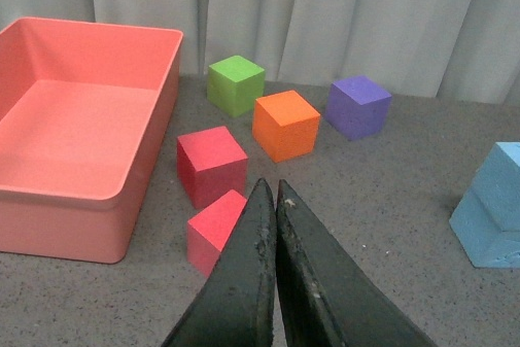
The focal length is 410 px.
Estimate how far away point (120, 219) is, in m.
0.353
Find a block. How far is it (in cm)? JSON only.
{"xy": [284, 128], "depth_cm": 49.1}
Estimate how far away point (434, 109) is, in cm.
65.9
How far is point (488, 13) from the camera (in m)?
0.612
